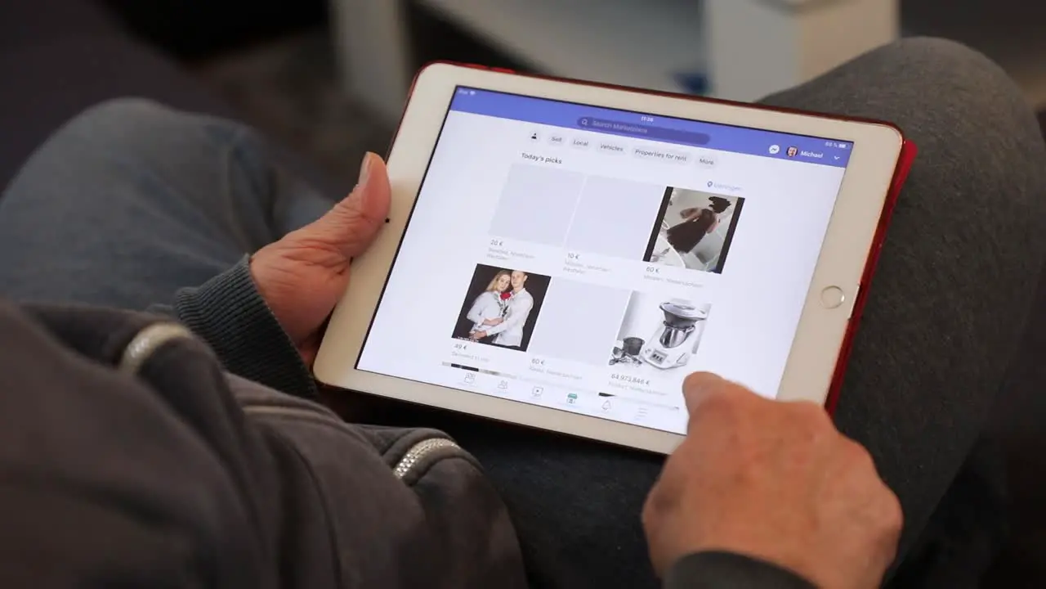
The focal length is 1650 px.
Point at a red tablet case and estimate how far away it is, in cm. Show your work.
Position in the image: (880, 233)
Edges: (444, 60), (876, 258)
Size in pixels = sqrt((876 - 444)**2 + (258 - 60)**2) = 475 px
True size ~ 22.4 cm
Distance = focal length * true size / size in pixels = 1650 * 22.4 / 475 = 77.8 cm
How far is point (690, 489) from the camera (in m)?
0.70
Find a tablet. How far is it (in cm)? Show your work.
Position in the image: (608, 252)
Edges: (353, 281), (884, 218)
Size in pixels = sqrt((884 - 353)**2 + (281 - 218)**2) = 535 px
True size ~ 26.4 cm
Distance = focal length * true size / size in pixels = 1650 * 26.4 / 535 = 81.4 cm
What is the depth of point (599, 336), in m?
0.80
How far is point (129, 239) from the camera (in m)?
0.99
